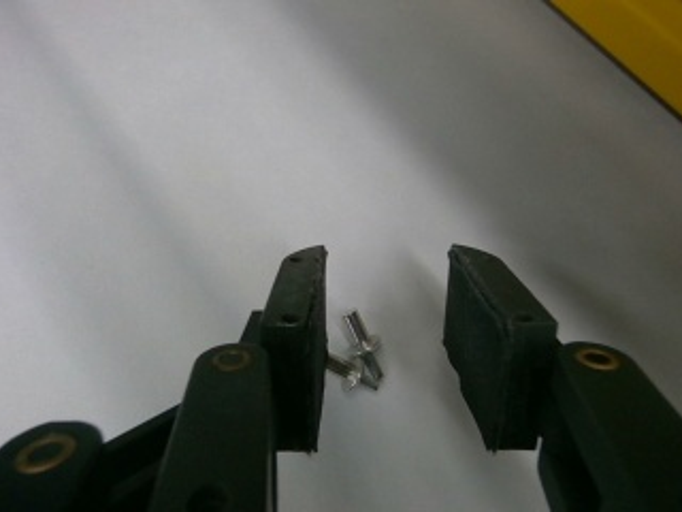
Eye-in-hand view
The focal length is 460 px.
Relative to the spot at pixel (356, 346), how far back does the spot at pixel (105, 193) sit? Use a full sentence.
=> How much farther the spot at pixel (105, 193) is than the spot at pixel (356, 346) from the camera: 2.0 centimeters.
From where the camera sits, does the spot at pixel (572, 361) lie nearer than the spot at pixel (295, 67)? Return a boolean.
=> true
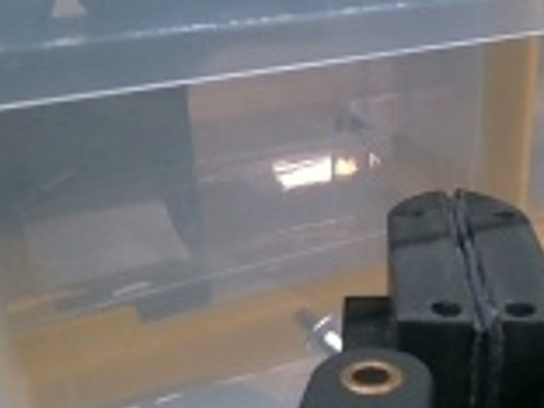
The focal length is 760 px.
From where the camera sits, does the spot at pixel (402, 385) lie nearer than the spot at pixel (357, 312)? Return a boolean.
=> true
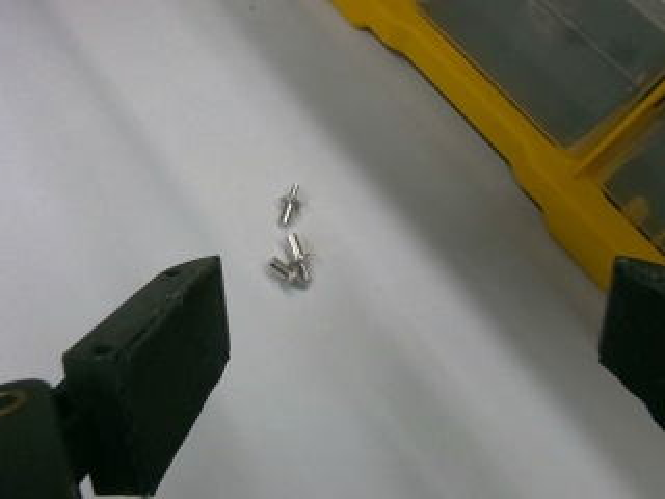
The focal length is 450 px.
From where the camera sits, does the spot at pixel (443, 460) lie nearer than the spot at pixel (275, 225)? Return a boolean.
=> true
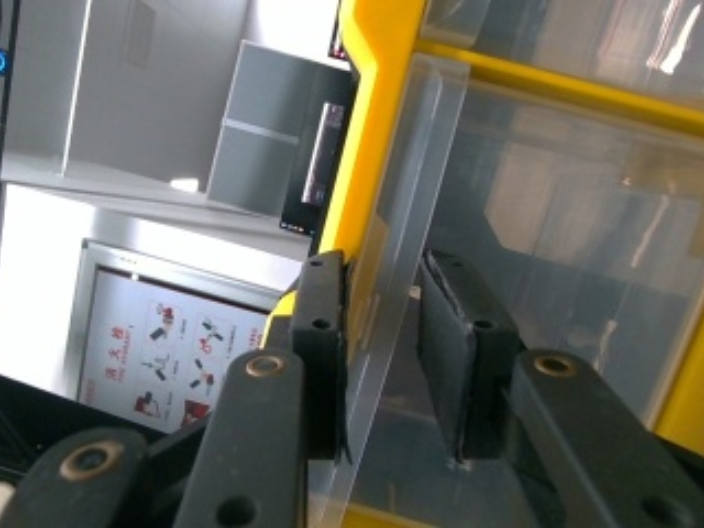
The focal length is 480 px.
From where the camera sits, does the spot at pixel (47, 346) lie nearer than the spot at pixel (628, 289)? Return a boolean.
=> false
